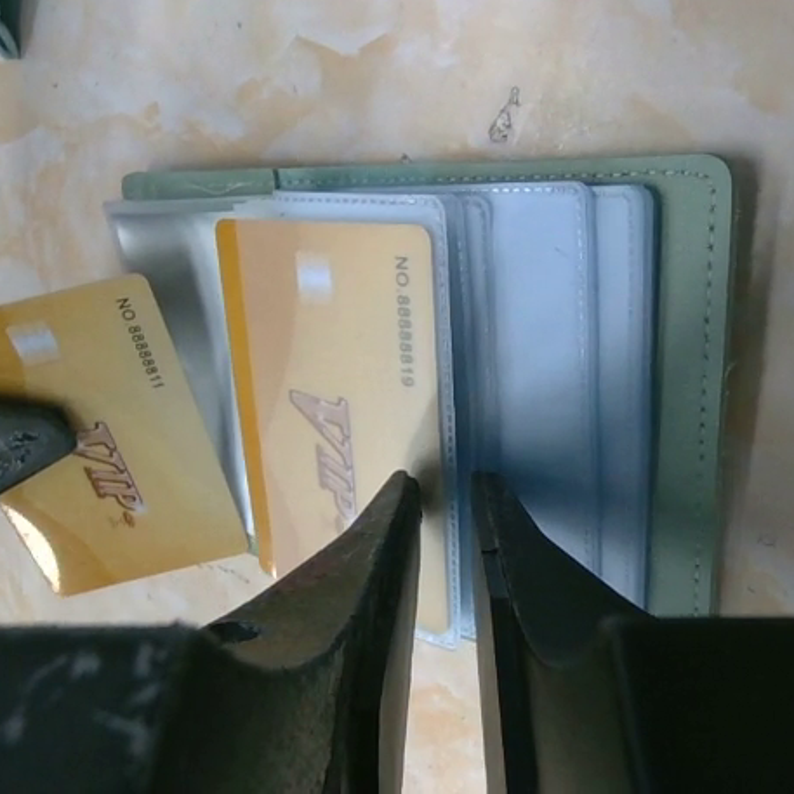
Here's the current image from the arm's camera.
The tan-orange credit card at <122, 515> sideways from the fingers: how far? Roughly 3.3 inches left.
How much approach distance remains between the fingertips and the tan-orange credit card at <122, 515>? 0.7 inches from the fingertips.
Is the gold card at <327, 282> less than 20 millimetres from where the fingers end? nope
